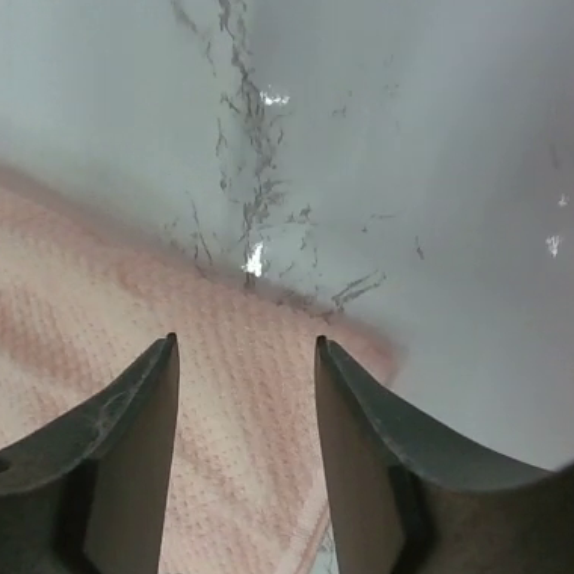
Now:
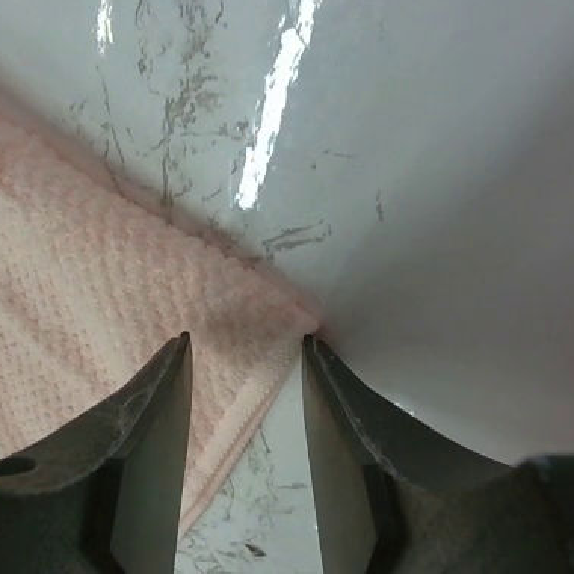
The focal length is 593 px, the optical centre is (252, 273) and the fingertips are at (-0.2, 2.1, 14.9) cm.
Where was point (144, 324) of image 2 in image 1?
[251, 382]
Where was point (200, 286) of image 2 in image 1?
[296, 342]
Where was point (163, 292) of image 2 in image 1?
[267, 350]
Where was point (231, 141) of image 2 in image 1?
[298, 225]
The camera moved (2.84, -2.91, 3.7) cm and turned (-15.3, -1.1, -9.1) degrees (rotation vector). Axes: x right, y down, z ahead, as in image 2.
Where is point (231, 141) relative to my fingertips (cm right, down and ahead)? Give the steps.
In image 1: (298, 225)
Lens distortion: small
Corrected for the turn = (298, 225) rotated by (15.3, 1.1, 9.1) degrees = (333, 68)
Shift in x = 333 - 231 = 102 px
Pixels from centre = 333 - 252 = 81 px
Depth = (focal length * move right - pixels from centre * move ahead) / shift = (593 * 2.84 - 81 * 3.7) / 102 = (1684.12 - 299.7) / 102 = 1384.42 / 102 = 13.6 cm
Right of the camera = (x - centre x) * depth / focal length = (231 - 252) * 13.6 / 593 = -0.5 cm
Down from the camera = (y - centre y) * depth / focal length = (141 - 273) * 13.6 / 593 = -3.0 cm
Offset = (right, down, depth) - fingertips = (-0.5, -3.0, 13.6) - (-0.2, 2.1, 14.9) = (-0.3, -5.1, -1.3) cm
If I closed now, would that point be between the fingertips? no
